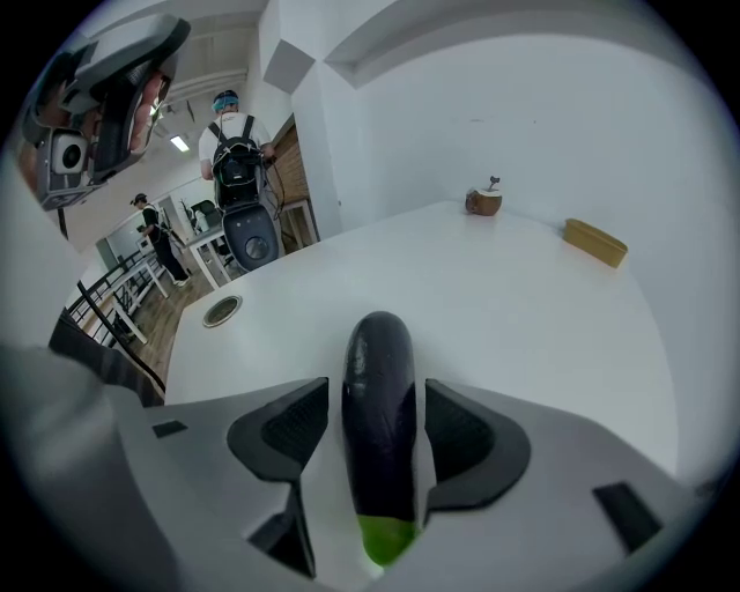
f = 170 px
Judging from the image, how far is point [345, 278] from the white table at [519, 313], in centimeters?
roughly 22.3 centimeters
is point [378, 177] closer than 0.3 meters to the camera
no
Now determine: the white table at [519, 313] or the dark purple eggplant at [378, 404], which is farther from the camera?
the white table
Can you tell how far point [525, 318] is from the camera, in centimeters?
roughly 15.1 centimeters
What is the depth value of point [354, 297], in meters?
roughly 0.207 meters
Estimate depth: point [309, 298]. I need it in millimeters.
roughly 215 millimeters
